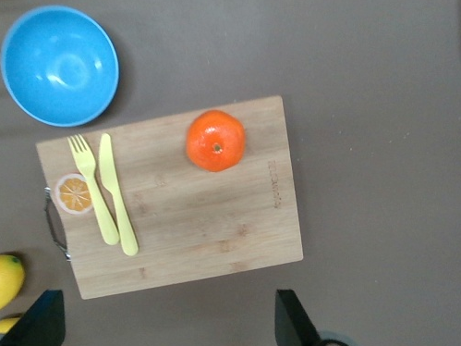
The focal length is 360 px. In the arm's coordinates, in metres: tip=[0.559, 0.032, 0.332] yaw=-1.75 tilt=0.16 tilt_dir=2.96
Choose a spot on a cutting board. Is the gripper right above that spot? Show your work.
Cutting board: pixel (203, 223)
Where the gripper would land: (185, 150)
Offset right in the picture ≈ 0.023 m
Offset up in the picture ≈ -0.103 m
Picture right, in the arm's axes = (cos(yaw), sin(yaw)) = (cos(-1.75), sin(-1.75)) = (-0.178, -0.984)
Picture up, in the arm's axes = (-sin(yaw), cos(yaw)) = (0.984, -0.178)
Move = offset right × picture right + offset up × picture up = 0.023 × (-0.178, -0.984) + (-0.103) × (0.984, -0.178) = (-0.105, -0.004) m
Target = tip + move = (0.559, 0.032) + (-0.105, -0.004) = (0.454, 0.028) m
Distance to move = √((-0.105)² + (-0.004)²) = 0.105 m
Lined up (within 0.02 m)? 0.105 ≥ 0.02, so no
